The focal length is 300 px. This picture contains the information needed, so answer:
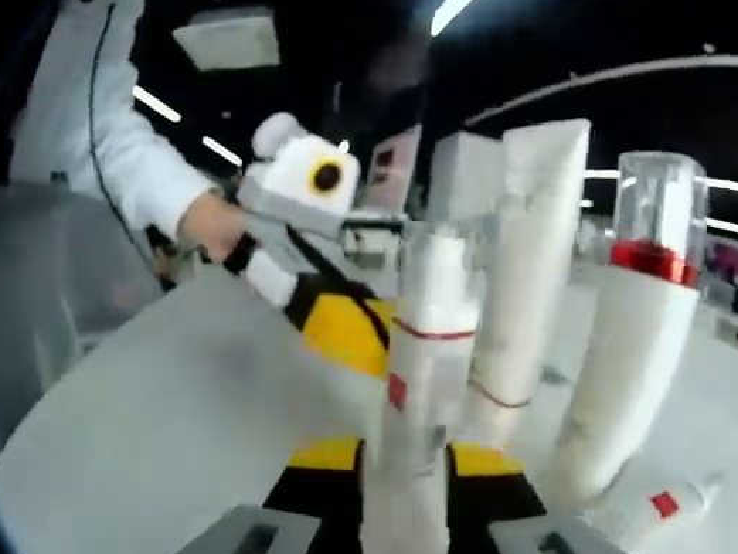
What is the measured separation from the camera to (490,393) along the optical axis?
0.147m

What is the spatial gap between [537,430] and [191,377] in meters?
0.252

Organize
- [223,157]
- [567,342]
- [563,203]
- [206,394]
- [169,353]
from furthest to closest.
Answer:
[223,157] > [567,342] > [169,353] > [206,394] > [563,203]

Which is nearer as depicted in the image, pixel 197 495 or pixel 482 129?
pixel 197 495

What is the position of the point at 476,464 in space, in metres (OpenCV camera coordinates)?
(0.034, 0.062, 0.080)

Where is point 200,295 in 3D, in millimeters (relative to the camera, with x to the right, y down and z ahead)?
(-258, 22, 406)

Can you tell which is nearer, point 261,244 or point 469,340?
point 469,340

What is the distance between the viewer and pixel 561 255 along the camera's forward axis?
0.117m

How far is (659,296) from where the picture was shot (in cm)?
6.7

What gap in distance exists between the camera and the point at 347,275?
201mm

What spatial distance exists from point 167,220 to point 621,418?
1.100ft

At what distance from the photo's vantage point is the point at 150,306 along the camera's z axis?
33.2 centimetres

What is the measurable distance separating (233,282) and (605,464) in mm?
539

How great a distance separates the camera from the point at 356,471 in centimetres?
8.1

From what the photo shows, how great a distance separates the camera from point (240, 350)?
9.76 inches

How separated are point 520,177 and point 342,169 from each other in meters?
0.119

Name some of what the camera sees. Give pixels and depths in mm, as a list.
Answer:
- tall white tube [524, 275]: 133 mm
- white bottle [638, 346]: 73 mm
- small pump bottle [425, 353]: 98 mm

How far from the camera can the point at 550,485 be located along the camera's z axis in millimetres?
98
